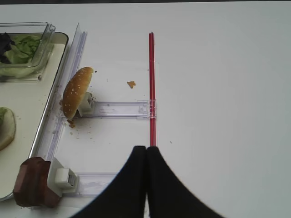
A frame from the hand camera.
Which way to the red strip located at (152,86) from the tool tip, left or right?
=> right
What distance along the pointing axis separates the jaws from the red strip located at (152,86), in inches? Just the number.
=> 12.7
